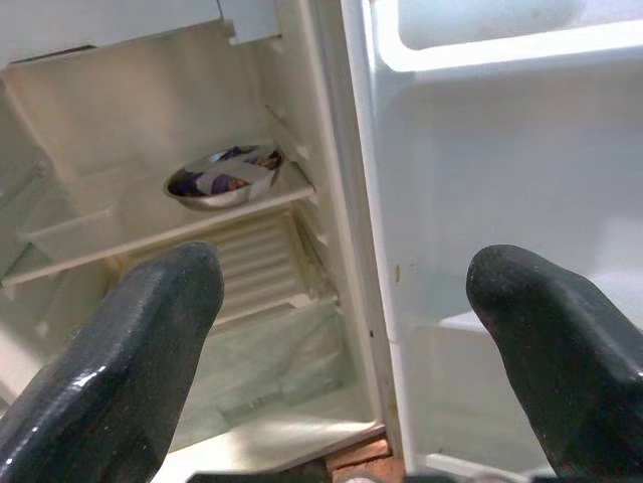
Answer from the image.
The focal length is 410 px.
Measure the surface at (x=249, y=444) to the shelf at (x=152, y=236), straight line.
Answer: approx. 40.9cm
Point to a steel bowl, then give the depth in centimeters.
Answer: (x=223, y=176), 52.9cm
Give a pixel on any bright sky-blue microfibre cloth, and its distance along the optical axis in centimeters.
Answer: not in view
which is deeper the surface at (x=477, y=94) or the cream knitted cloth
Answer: cream knitted cloth not found
